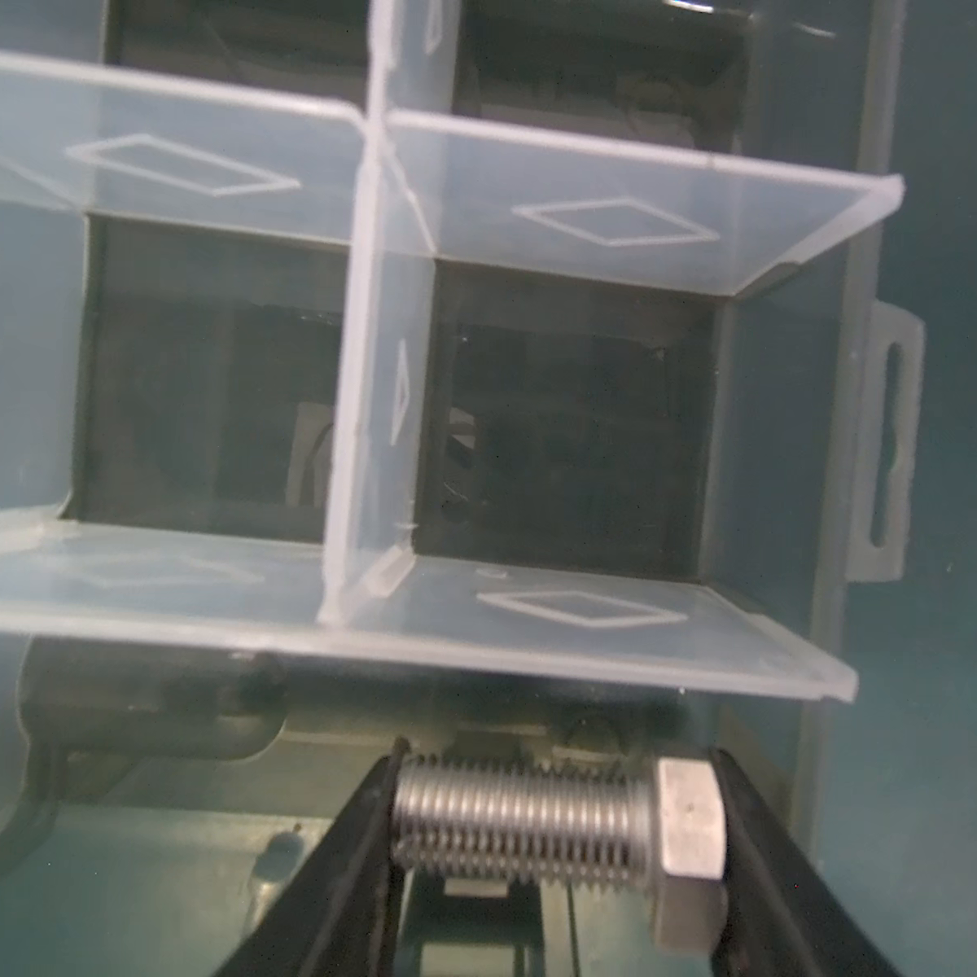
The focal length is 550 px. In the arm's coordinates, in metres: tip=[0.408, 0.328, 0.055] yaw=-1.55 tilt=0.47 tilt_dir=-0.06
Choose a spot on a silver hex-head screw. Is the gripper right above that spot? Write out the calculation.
Silver hex-head screw: pixel (554, 825)
Spot straight below the gripper: (544, 787)
Offset right in the picture ≈ 0.000 m
Offset up in the picture ≈ 0.004 m
Picture right, in the arm's axes = (cos(yaw), sin(yaw)) = (cos(-1.55), sin(-1.55)) = (0.021, -1.000)
Picture up, in the arm's axes = (-sin(yaw), cos(yaw)) = (1.000, 0.021)
Move = offset right * picture right + offset up * picture up = 0.000 * (0.021, -1.000) + 0.004 * (1.000, 0.021) = (0.004, 0.000) m
Goal = tip + move = (0.408, 0.328) + (0.004, 0.000) = (0.412, 0.328) m
Distance to move = sqrt(0.004^2 + 0.000^2) = 0.004 m
Lined up (within 0.02 m)? 0.004 < 0.02, so yes
